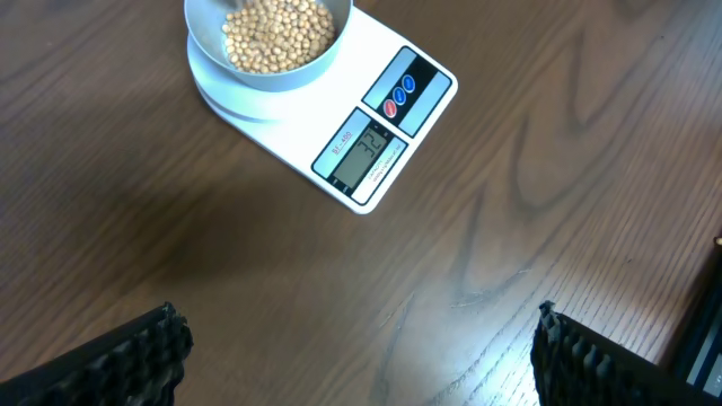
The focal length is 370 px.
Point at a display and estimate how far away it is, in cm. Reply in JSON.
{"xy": [369, 146], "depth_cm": 30.8}
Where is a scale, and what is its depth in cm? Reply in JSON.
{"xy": [344, 125], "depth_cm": 30.7}
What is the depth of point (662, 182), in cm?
32.9
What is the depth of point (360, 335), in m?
0.293
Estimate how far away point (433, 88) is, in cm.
32.2
